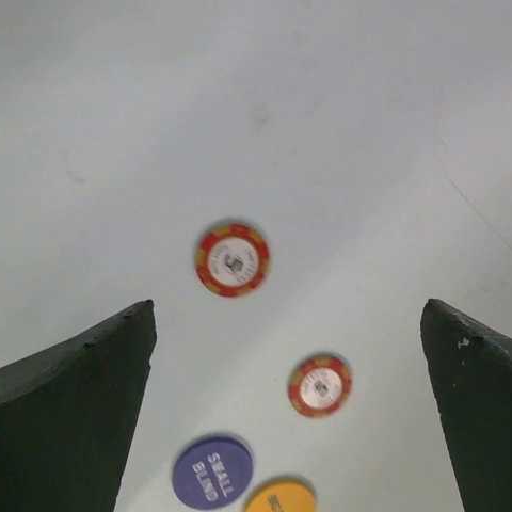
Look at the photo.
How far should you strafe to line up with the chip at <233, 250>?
29 mm to the left

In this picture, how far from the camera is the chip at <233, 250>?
245 mm

